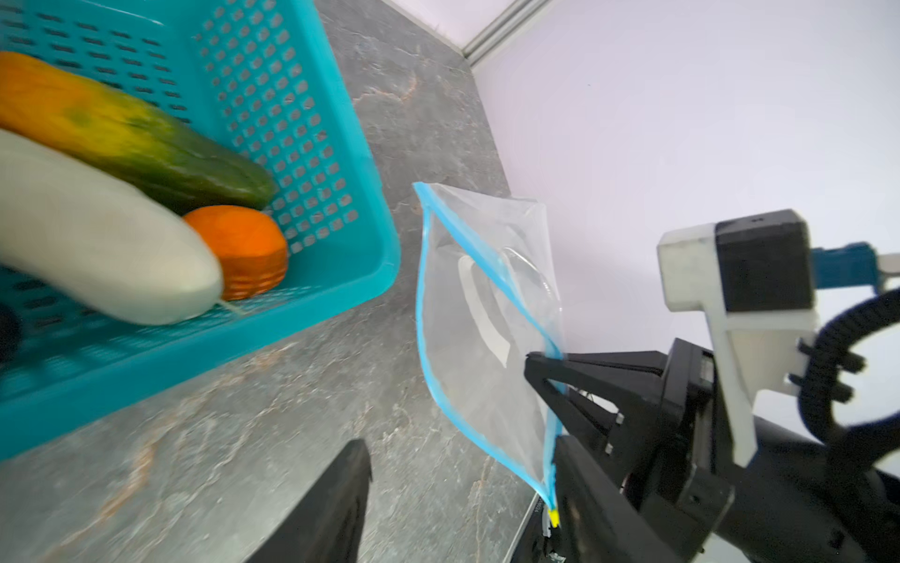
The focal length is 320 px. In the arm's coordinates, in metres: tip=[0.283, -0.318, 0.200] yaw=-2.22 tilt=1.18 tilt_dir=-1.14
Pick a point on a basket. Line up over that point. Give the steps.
Basket: at (232, 63)
Going straight down, the gripper lands at: (230, 460)
Offset right in the picture ≈ -0.083 m
Offset up in the picture ≈ 0.230 m
Picture right, in the arm's axes = (cos(yaw), sin(yaw)) = (cos(-2.22), sin(-2.22)) = (-0.605, -0.797)
Picture up, in the arm's axes = (-sin(yaw), cos(yaw)) = (0.797, -0.605)
Move = offset right * picture right + offset up * picture up = -0.083 * (-0.605, -0.797) + 0.230 * (0.797, -0.605) = (0.234, -0.073) m
New position = tip + move = (0.283, -0.318) + (0.234, -0.073) = (0.517, -0.391) m
Distance to move = sqrt(0.234^2 + (-0.073)^2) = 0.245 m
Lined up already (within 0.02 m)? 0.245 >= 0.02, so no
